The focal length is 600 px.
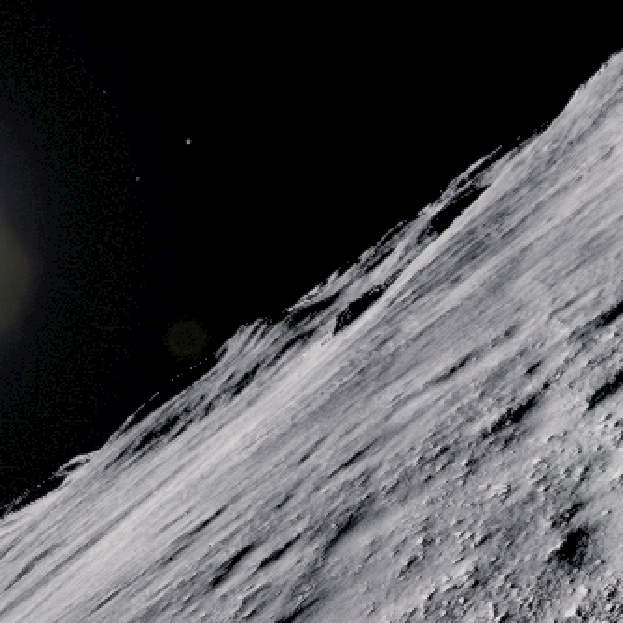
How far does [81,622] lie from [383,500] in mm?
6785

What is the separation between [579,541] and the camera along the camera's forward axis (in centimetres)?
377

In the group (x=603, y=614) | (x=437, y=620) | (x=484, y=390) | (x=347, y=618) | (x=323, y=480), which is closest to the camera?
(x=603, y=614)

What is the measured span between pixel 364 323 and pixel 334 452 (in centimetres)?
2412

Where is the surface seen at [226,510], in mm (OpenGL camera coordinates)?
(-1647, -3860, -11071)

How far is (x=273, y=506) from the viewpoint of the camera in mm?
9153

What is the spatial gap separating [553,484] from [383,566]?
1.57 meters

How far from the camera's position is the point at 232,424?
2687 inches

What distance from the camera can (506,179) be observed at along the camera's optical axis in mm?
58079

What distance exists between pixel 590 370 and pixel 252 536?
496cm

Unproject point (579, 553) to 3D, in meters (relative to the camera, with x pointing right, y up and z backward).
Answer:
(1.65, -1.52, -3.67)

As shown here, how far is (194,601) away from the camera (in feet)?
23.5

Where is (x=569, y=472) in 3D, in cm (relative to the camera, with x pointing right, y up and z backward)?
(200, -128, -466)

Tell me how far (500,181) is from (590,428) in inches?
2368

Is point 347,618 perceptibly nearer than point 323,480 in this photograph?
Yes

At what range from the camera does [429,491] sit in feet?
19.6

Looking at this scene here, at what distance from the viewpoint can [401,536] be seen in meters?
5.38

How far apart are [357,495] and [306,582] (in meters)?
1.72

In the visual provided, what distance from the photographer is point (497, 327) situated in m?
11.3

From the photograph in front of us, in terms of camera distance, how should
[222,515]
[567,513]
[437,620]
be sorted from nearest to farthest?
[437,620] < [567,513] < [222,515]

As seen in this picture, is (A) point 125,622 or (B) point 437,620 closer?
(B) point 437,620

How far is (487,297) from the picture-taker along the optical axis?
15.1 meters

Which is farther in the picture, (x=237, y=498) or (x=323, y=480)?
(x=237, y=498)
